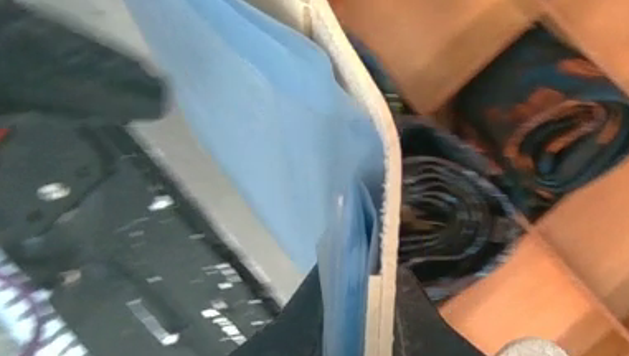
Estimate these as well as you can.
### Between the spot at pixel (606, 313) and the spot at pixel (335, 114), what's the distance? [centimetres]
A string stretched from the spot at pixel (606, 313) to the spot at pixel (335, 114) would measure 31.3 centimetres.

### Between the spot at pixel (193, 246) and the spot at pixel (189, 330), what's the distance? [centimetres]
A string stretched from the spot at pixel (193, 246) to the spot at pixel (189, 330) would measure 5.1 centimetres.

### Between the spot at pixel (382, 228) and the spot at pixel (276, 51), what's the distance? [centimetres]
A string stretched from the spot at pixel (382, 228) to the spot at pixel (276, 51) would measure 3.4 centimetres.

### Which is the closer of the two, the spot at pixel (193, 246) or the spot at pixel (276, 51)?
Of the spot at pixel (193, 246) and the spot at pixel (276, 51), nearest the camera position is the spot at pixel (276, 51).

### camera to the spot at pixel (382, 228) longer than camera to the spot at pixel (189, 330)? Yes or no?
no

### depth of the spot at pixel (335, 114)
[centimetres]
The spot at pixel (335, 114) is at a depth of 10.0 centimetres.

